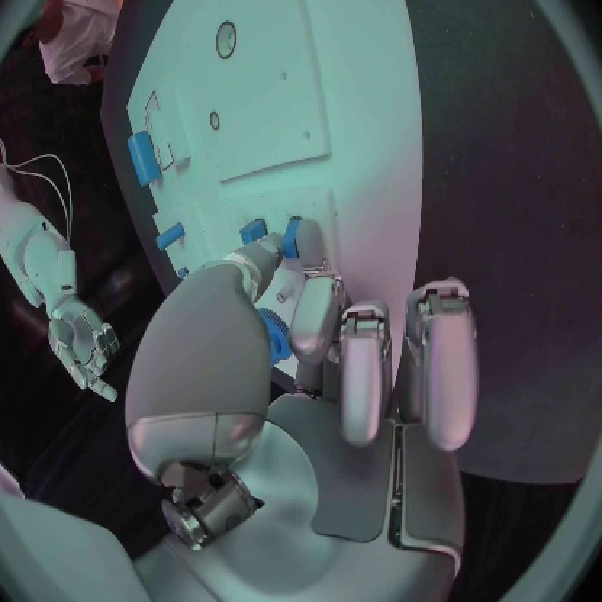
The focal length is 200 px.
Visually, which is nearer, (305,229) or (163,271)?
(305,229)

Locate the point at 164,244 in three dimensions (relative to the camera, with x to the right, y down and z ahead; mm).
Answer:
(-174, -56, 210)

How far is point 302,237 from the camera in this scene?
119 millimetres

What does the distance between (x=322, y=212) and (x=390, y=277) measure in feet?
0.186

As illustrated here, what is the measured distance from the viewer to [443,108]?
0.198 feet

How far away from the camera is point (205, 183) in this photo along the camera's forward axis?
0.576 ft

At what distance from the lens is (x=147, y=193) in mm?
304

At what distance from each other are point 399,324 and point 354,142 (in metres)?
0.105

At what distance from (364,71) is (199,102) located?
0.136 meters

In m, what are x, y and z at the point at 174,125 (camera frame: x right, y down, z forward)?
(-0.126, -0.140, 0.141)

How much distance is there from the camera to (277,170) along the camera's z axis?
0.126m

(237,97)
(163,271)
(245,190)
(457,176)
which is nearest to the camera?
(457,176)

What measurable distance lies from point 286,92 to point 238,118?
1.73 inches

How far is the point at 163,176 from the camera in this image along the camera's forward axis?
0.718 ft

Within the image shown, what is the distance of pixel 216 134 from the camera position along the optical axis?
5.01 inches

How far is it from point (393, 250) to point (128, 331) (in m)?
1.405

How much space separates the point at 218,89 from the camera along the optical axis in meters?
0.104

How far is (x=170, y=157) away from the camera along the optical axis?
0.502ft

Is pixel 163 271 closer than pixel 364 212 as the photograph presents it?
No

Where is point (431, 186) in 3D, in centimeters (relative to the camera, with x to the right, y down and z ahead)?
(7.0, -4.7, 8.4)

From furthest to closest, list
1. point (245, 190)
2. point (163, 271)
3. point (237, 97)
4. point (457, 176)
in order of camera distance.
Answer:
point (163, 271), point (245, 190), point (237, 97), point (457, 176)

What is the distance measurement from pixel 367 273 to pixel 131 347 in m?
1.296

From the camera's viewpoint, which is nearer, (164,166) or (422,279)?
(422,279)
